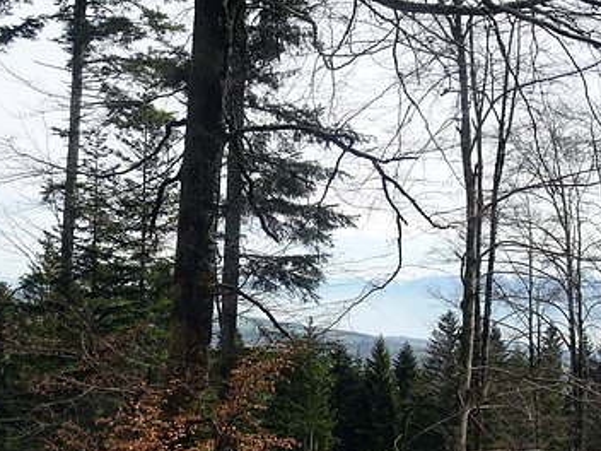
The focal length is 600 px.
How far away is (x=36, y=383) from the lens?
10.2 m

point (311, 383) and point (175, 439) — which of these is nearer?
point (175, 439)

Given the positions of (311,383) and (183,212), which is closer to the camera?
(183,212)

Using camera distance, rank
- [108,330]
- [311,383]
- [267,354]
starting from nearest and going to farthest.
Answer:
[267,354] < [108,330] < [311,383]

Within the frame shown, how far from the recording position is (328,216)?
14.7m

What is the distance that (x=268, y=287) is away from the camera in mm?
7800

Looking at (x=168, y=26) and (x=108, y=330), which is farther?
(x=168, y=26)

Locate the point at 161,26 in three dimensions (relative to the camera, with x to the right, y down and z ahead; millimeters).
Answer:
(-3586, -5026, 15549)

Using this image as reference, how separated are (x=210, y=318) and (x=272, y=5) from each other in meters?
3.23

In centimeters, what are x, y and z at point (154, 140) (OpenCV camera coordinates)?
(-284, -161, 1161)

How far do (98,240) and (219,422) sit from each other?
7.16m

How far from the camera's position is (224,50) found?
564 cm

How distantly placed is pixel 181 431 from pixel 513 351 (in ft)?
31.7

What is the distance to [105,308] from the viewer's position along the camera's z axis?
12671 mm

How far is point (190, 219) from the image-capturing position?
5460 millimetres

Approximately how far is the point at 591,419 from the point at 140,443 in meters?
9.17

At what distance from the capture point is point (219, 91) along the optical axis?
5573 millimetres

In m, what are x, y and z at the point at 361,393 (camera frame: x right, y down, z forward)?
(2.70, 7.71, 27.44)

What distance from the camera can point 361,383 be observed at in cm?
2728

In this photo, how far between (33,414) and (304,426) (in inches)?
342

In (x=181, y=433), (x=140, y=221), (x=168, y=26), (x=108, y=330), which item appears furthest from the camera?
(x=168, y=26)

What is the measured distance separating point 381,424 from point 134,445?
21.6m

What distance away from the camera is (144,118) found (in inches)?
462
